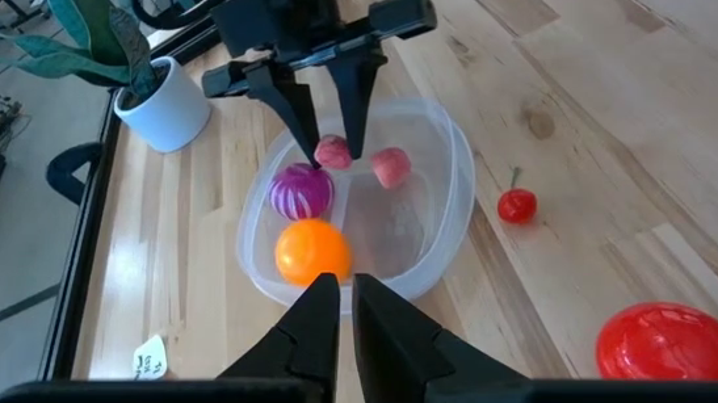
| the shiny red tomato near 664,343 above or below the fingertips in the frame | Below. |
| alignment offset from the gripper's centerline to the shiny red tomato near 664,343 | Right 0.145 meters, down 0.058 meters. |
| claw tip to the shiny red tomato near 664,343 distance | 0.167 meters. |
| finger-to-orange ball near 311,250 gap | 0.185 meters. |
